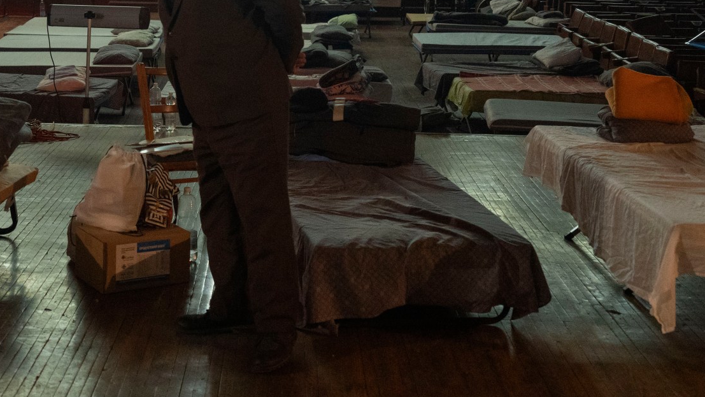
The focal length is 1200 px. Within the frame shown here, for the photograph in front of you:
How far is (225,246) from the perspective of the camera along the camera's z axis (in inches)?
152

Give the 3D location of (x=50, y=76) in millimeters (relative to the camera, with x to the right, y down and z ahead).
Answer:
(-2287, -916, 8909)

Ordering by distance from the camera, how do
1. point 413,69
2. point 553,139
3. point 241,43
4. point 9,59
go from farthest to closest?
point 413,69
point 9,59
point 553,139
point 241,43

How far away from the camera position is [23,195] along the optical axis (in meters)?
5.83

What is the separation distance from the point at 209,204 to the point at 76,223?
41.7 inches

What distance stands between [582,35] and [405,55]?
86.7 inches

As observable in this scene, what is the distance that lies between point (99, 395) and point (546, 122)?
5.10m

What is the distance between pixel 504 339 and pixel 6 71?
6.63 meters

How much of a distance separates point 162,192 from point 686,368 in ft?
6.34

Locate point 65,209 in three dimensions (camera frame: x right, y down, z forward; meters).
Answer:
(-1.36, 0.05, 5.64)

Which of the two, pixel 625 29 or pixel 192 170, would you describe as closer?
pixel 192 170

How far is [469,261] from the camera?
410 centimetres

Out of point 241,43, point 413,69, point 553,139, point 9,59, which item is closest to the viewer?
point 241,43

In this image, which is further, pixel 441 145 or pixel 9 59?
pixel 9 59

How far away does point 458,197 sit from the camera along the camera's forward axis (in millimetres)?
4730

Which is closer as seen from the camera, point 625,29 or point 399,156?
point 399,156

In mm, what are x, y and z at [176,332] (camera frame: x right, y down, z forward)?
(-589, 446, 4031)

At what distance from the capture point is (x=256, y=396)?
3.52 metres

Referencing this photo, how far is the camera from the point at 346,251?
4.00 m

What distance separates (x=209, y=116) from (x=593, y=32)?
29.3 feet

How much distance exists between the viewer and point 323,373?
3.73 meters

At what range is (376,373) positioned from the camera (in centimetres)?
375

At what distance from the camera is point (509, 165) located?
22.9ft
